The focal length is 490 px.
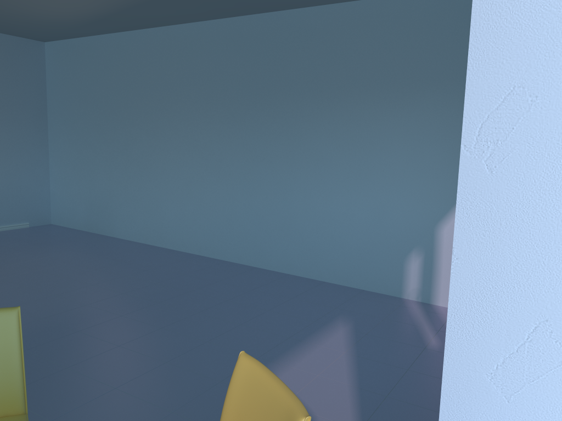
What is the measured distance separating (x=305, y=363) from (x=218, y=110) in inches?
120

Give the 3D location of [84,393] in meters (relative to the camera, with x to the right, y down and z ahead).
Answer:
(-0.96, 0.90, 2.39)

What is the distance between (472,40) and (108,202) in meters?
6.03

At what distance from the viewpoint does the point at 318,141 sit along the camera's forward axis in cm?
442

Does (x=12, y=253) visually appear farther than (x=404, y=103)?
Yes

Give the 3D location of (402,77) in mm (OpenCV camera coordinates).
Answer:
(1008, -1104, 4037)

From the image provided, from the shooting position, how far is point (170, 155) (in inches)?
214

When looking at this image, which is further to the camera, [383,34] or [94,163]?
[94,163]

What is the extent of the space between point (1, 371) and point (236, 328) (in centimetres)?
188

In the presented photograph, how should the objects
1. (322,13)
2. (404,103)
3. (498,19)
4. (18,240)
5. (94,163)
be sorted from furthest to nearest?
(94,163)
(18,240)
(322,13)
(404,103)
(498,19)

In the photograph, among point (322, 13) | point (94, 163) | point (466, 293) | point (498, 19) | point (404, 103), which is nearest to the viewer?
point (498, 19)

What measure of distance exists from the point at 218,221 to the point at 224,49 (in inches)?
69.8

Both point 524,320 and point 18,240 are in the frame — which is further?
point 18,240

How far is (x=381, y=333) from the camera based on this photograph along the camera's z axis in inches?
129

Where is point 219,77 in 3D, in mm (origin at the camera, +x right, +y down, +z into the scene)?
(-638, -1376, 5030)

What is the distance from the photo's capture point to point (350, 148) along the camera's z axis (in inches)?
167

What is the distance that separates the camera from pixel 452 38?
12.6ft

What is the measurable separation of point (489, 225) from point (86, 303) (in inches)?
141

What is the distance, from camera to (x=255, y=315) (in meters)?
3.53

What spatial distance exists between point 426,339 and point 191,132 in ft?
10.6

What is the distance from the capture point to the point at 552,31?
1.86 ft

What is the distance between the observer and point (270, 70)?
470cm

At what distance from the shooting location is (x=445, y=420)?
2.24ft
